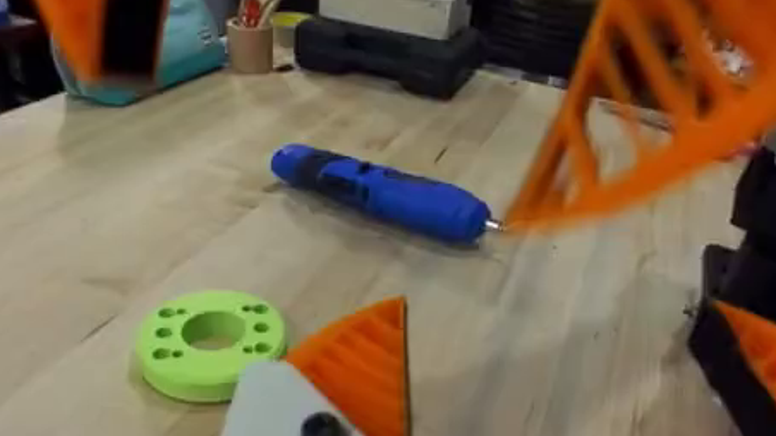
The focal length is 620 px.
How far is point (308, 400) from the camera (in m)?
0.145
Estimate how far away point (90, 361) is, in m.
0.381
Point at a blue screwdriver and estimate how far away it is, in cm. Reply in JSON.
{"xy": [378, 196], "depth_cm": 53.7}
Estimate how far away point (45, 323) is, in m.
0.405
